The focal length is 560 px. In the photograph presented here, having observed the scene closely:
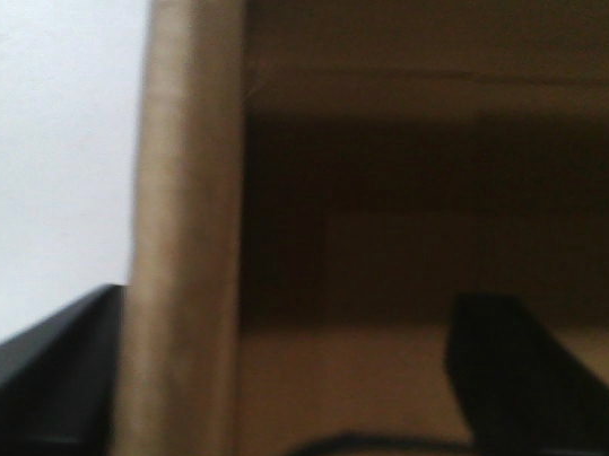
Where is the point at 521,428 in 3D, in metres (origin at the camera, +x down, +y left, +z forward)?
(0.029, -0.031, 0.082)

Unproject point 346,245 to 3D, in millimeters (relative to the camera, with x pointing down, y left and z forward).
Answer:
(10, -24, 324)

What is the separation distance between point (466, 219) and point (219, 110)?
26.7cm

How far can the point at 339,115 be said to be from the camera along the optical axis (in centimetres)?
33.2

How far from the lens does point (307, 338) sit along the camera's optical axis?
1.015 feet

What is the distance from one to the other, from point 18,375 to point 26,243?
0.794 ft

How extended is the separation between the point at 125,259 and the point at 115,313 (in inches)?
7.09

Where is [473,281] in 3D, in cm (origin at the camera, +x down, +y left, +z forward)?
(3.1, -9.9, 32.9)

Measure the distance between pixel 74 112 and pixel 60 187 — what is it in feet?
0.143

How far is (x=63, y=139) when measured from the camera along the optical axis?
0.999ft

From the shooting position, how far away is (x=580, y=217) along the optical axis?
1.130 feet

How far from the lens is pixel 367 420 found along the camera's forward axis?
0.971 ft

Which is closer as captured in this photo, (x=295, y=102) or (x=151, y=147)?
(x=151, y=147)

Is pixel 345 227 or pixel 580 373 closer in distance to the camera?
pixel 580 373

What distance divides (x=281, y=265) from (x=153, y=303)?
0.239 m

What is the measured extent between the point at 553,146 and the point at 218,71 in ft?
1.013

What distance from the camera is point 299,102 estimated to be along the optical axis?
1.082 ft

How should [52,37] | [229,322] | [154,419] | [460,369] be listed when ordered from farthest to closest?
1. [52,37]
2. [229,322]
3. [460,369]
4. [154,419]

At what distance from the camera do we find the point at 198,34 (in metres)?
0.084

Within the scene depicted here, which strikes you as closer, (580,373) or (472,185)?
(580,373)

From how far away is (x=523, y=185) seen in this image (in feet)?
1.121

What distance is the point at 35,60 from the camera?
1.011ft

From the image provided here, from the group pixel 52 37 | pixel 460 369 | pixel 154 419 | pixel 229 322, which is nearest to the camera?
pixel 154 419
